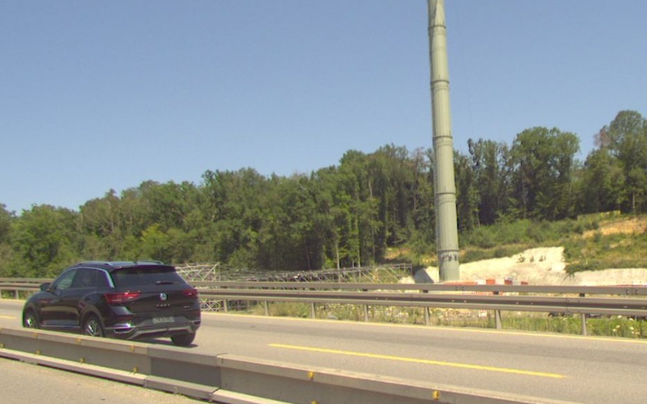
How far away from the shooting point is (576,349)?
10.4m

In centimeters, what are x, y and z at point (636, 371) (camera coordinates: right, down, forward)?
(393, 206, 812)

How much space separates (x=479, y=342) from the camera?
38.1 feet

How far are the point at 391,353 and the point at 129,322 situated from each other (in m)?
4.07

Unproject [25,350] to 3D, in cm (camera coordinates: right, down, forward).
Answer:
(-461, 229, 1141)

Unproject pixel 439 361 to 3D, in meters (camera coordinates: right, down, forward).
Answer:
(1.69, 2.23, 9.71)

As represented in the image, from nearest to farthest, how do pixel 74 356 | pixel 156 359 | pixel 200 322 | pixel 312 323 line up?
pixel 156 359 < pixel 74 356 < pixel 200 322 < pixel 312 323

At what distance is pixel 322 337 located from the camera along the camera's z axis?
44.1 ft

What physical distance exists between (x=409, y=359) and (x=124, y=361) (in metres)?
3.90

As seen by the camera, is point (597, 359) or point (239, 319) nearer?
point (597, 359)

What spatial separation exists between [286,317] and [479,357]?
33.7ft

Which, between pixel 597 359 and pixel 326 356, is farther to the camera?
pixel 326 356

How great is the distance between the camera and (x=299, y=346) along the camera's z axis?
40.4 ft

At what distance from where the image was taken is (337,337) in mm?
13246

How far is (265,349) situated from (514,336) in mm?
4507

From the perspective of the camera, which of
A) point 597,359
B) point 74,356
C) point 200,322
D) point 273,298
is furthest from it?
point 273,298

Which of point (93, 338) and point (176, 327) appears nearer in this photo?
point (176, 327)

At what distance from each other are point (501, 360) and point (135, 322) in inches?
216

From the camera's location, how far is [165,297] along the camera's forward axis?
10572 millimetres

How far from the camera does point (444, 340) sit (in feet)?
39.6

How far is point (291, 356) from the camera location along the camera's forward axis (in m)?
10.8

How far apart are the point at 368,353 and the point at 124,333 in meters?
3.77

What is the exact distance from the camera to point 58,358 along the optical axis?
10512 millimetres
